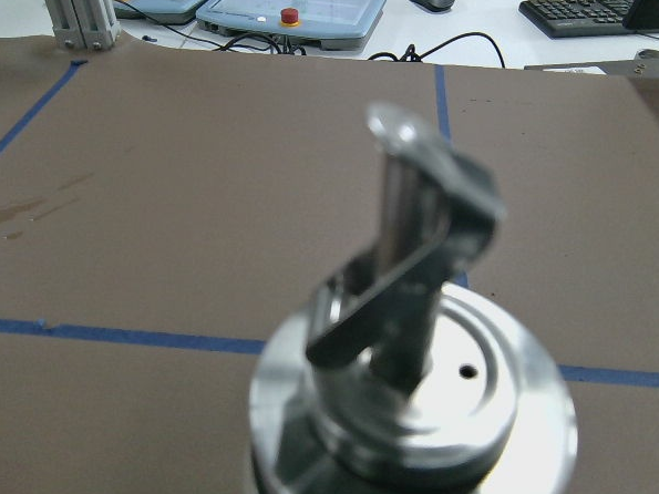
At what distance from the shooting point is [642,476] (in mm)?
262

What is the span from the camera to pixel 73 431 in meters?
0.274

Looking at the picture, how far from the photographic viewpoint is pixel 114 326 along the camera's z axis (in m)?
0.323

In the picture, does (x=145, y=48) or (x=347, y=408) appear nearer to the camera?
(x=347, y=408)

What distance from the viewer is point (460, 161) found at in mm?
130

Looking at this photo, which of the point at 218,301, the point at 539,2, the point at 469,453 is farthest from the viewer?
the point at 539,2

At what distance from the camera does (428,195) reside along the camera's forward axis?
125mm

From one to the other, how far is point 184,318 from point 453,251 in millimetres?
241

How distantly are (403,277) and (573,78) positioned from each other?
54.9cm

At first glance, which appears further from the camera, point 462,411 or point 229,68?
point 229,68

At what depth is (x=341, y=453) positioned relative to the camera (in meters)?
0.147

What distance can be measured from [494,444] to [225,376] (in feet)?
0.618

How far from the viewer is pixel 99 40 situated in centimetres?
57.0

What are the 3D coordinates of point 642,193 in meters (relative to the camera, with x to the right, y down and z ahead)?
(0.265, -0.045, 0.428)

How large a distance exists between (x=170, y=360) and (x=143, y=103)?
311mm

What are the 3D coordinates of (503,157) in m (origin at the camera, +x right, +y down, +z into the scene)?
(0.157, -0.081, 0.461)

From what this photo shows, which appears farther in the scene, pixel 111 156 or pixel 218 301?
pixel 111 156

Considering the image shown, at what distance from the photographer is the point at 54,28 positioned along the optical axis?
56.6 cm

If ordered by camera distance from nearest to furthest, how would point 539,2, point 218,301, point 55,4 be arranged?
point 218,301
point 55,4
point 539,2

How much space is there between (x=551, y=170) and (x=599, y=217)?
0.066m

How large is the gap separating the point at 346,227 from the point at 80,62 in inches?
15.09

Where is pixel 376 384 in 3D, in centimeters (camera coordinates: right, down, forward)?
(1.4, 4.1, 15.4)

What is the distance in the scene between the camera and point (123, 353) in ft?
1.013
